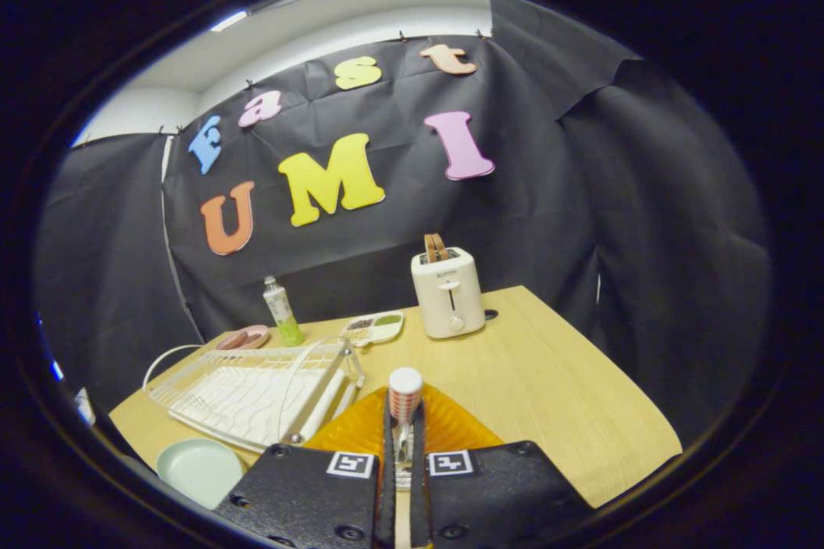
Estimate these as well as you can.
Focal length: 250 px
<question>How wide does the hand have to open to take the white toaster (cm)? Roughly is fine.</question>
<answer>11 cm.</answer>
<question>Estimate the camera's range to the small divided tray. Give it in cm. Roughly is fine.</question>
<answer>58 cm.</answer>
